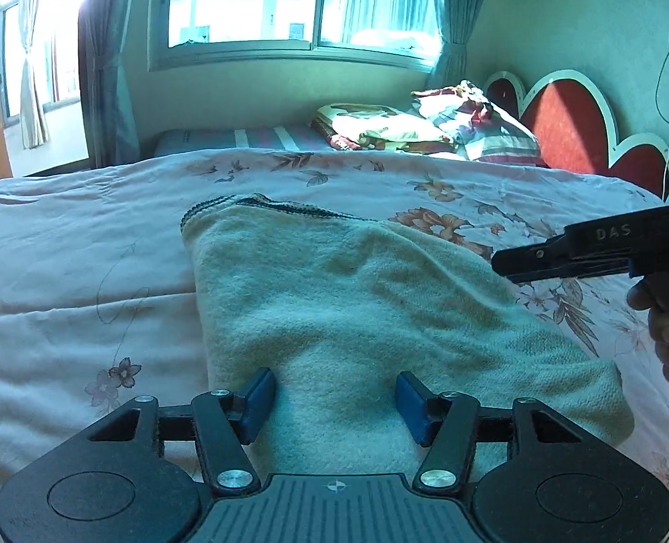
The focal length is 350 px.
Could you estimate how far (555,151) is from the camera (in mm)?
1492

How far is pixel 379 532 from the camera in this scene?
50 millimetres

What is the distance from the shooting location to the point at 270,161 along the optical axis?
48.8cm

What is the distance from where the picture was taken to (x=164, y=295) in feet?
0.904

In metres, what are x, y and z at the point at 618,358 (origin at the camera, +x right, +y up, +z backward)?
(0.284, -0.081, -0.252)

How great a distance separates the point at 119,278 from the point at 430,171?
46.3 cm

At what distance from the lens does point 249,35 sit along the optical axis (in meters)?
1.577

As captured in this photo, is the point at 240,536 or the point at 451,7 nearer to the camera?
the point at 240,536

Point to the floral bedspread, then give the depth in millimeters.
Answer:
(73, 263), 291 millimeters

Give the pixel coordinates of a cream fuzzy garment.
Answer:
[360, 309]

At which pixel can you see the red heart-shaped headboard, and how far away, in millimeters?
(577, 129), 1327 millimeters

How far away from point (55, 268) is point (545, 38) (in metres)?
2.309

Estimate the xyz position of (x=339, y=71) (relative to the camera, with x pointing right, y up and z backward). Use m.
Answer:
(0.024, 1.103, -1.679)

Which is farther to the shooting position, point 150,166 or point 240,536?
point 150,166

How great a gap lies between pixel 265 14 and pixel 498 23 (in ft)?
4.674

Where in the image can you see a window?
[290, 12]

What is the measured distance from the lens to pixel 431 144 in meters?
1.388

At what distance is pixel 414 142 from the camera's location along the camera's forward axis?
1.356 metres

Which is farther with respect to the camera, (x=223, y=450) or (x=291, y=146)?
(x=291, y=146)

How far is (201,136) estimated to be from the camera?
1.561 meters

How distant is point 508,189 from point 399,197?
0.242 meters
